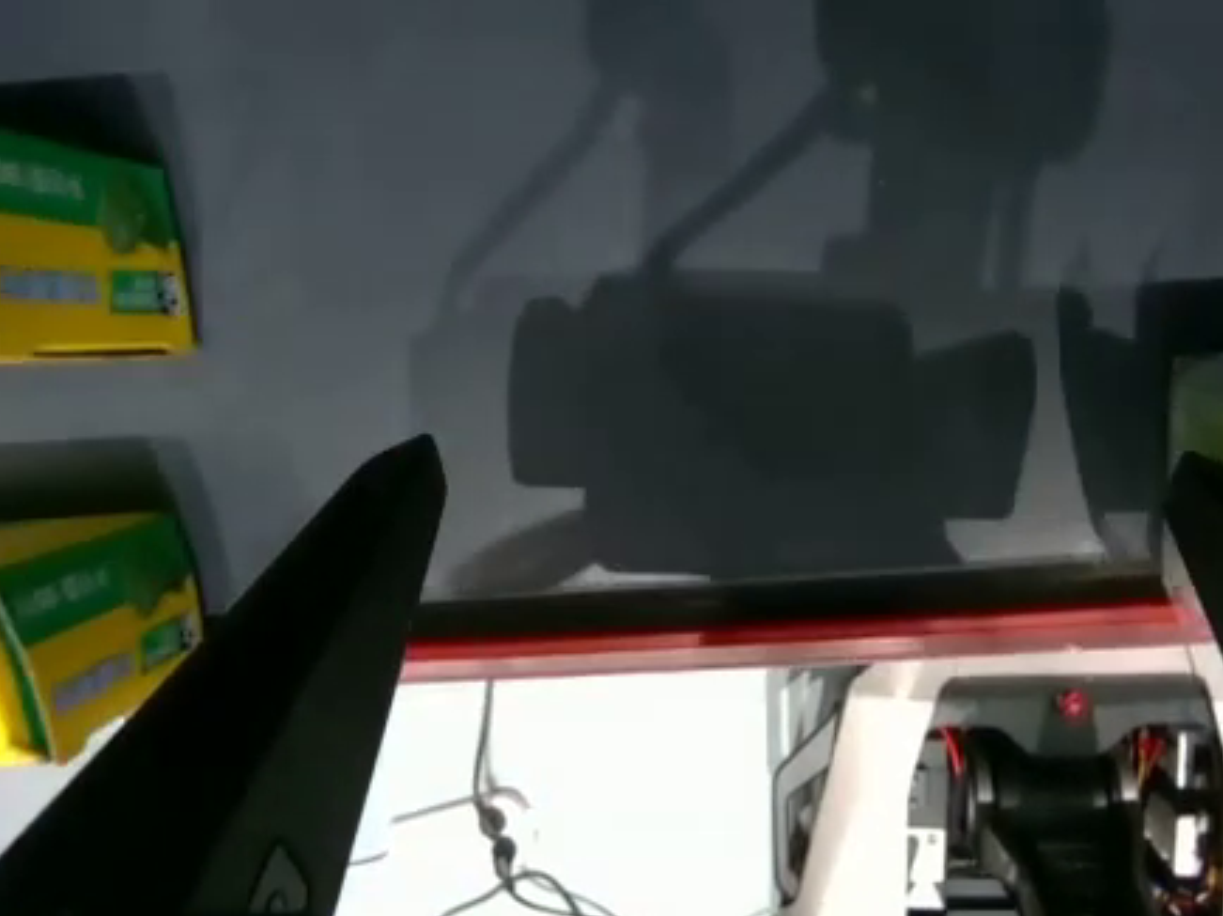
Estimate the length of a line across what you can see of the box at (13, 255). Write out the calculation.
Real size: about 3.5 cm
Edge pixels: (9, 132), (18, 358)
Size in pixels = sqrt((18 - 9)^2 + (358 - 132)^2) = 226 px
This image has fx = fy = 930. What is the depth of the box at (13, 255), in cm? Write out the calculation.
Distance from the camera = focal length * real size / size in pixels = 930 * 3.5 / 226 = 14.4 cm
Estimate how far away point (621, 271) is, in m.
0.177
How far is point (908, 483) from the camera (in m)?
0.184
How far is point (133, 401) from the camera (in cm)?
18.8
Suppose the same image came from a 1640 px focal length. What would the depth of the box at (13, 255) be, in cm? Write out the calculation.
Distance from the camera = focal length * real size / size in pixels = 1640 * 3.5 / 226 = 25.4 cm
